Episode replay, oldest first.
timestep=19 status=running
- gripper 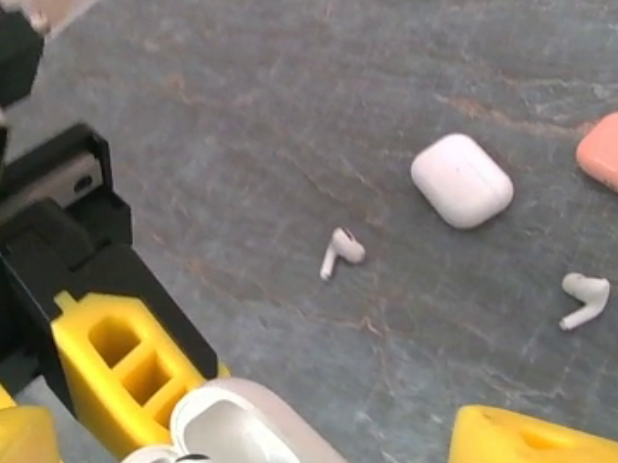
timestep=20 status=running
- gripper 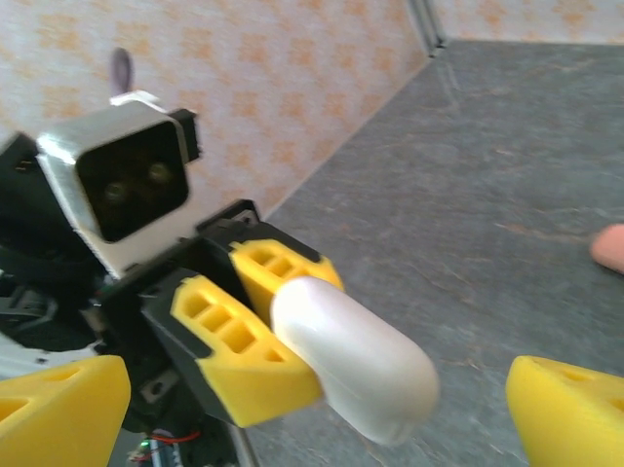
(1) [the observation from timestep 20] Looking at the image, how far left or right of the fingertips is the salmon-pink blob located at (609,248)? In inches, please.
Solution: It's 10.6 inches to the right.
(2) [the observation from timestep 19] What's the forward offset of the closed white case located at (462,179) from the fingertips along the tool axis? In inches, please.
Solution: About 11.4 inches, forward only.
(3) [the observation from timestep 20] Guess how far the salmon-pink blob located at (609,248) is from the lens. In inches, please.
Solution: Roughly 13.7 inches from the viewpoint.
